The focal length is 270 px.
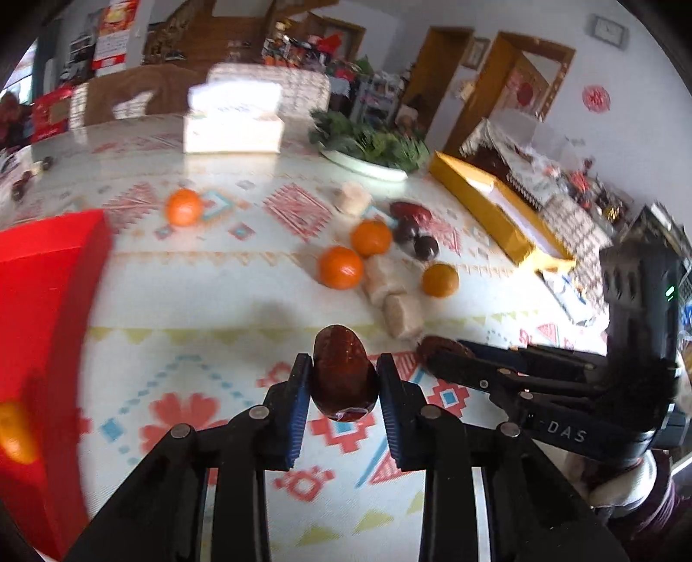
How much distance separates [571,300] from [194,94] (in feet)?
2.080

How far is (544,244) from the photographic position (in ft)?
1.544

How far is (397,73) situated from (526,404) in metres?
4.650

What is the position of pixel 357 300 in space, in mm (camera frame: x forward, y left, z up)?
(200, -9, -15)

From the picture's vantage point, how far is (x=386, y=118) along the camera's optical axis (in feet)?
11.237

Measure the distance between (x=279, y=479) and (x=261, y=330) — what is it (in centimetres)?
9.0

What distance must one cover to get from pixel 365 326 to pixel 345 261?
4.7cm

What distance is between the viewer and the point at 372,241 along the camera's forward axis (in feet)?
0.730

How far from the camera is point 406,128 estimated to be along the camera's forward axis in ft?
10.199

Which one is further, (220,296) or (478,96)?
(478,96)

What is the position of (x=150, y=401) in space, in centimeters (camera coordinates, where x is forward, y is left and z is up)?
(10.4, 10.5, -6.3)

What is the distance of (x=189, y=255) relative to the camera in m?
0.180

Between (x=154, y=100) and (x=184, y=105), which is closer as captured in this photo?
(x=154, y=100)

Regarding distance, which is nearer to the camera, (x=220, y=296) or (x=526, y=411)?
(x=526, y=411)

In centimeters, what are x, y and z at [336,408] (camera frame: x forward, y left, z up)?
(10.0, 0.4, -5.2)

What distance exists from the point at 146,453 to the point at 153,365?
0.052 m

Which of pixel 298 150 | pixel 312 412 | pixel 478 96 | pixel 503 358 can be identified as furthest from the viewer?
pixel 478 96

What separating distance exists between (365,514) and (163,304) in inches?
6.85

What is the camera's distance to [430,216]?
0.977ft

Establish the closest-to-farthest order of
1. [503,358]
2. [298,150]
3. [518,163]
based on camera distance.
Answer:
[503,358] → [298,150] → [518,163]

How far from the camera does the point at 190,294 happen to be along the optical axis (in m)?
0.159

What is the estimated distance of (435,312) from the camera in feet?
0.715

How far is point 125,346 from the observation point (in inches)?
4.60
